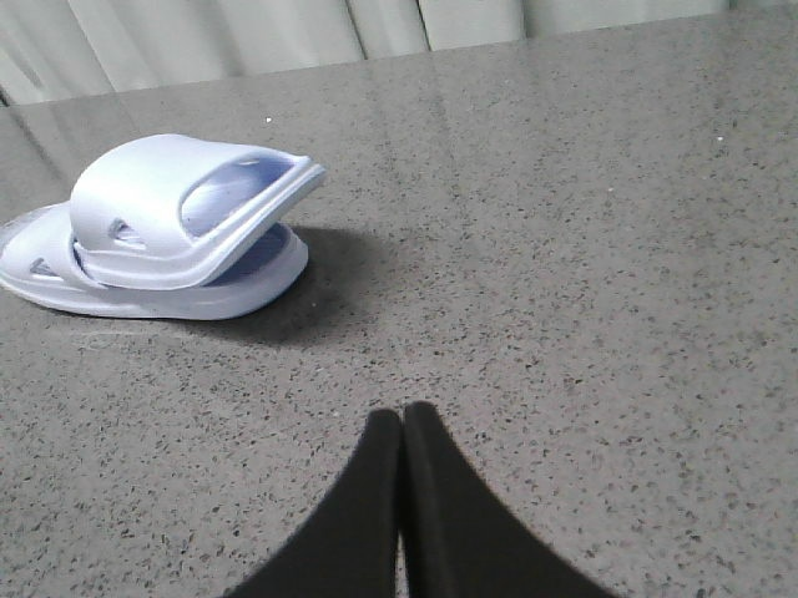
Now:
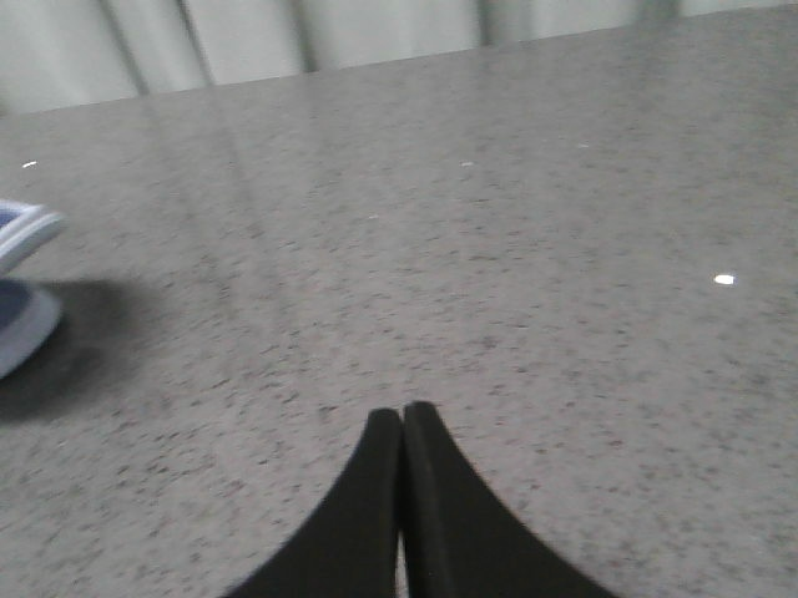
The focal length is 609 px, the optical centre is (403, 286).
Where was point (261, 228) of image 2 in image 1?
[488, 193]
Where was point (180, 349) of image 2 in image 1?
[418, 300]
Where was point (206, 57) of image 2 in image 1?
[428, 23]
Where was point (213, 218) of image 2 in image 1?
[440, 180]
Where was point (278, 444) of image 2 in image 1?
[521, 401]
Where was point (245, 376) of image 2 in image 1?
[482, 333]
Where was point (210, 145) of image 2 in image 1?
[432, 109]
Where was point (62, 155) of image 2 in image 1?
[297, 113]
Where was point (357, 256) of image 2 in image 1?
[592, 227]
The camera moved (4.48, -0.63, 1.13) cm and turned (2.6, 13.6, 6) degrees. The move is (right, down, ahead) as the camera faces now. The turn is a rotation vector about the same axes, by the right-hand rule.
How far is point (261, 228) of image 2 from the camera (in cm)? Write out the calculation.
Match in image 1: (488, 193)
Lens distortion: small
Without the rotation = (488, 193) rotated by (-2.6, -13.6, -6) degrees = (334, 221)
Parallax in x = 334 - 261 = 73 px
Pixels from centre = 334 - 403 = -69 px
Depth = (focal length * move right - pixels from centre * move ahead) / parallax = (609 * 4.48 - (-69) * 1.13) / 73 = (2728.32 - (-77.97)) / 73 = 2806.29 / 73 = 38.4 cm
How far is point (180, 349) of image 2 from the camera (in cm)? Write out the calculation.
Match in image 1: (418, 300)
Lens distortion: small
Without the rotation = (418, 300) rotated by (-2.6, -13.6, -6) degrees = (274, 334)
Parallax in x = 274 - 180 = 94 px
Pixels from centre = 274 - 403 = -129 px
Depth = (focal length * move right - pixels from centre * move ahead) / parallax = (609 * 4.48 - (-129) * 1.13) / 94 = (2728.32 - (-145.77)) / 94 = 2874.09 / 94 = 30.6 cm
